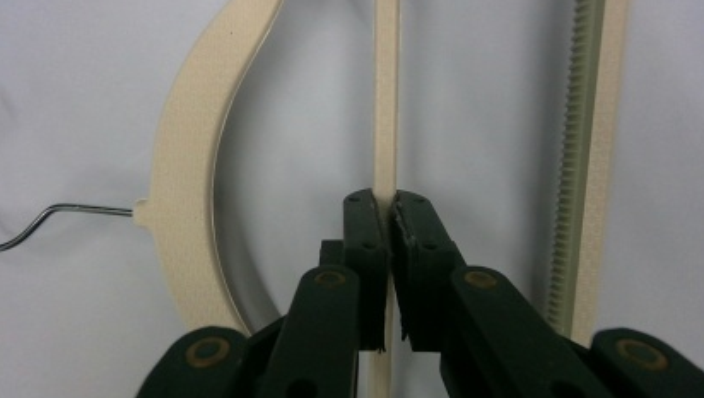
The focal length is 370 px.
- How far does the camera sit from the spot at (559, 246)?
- 9.0 cm
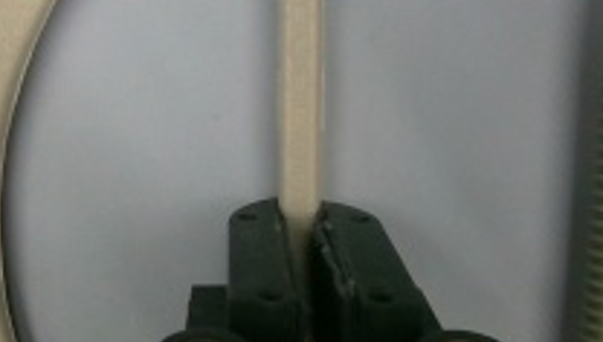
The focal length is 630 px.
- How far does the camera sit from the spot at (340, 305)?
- 7.0 cm
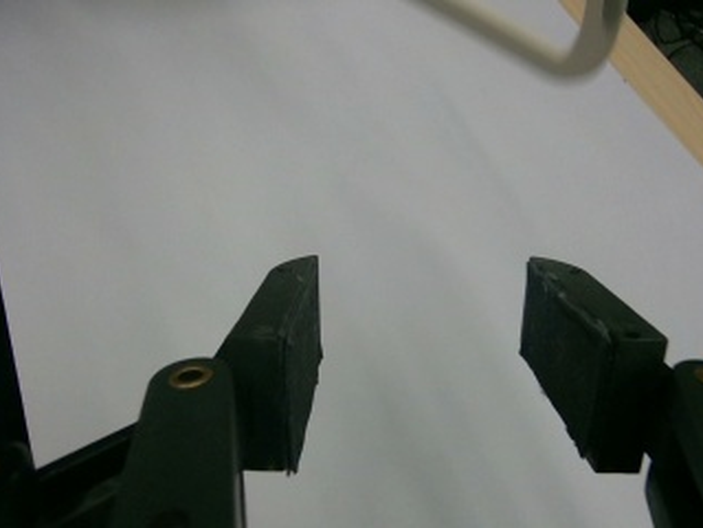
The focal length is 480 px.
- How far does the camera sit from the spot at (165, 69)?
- 35.4 cm
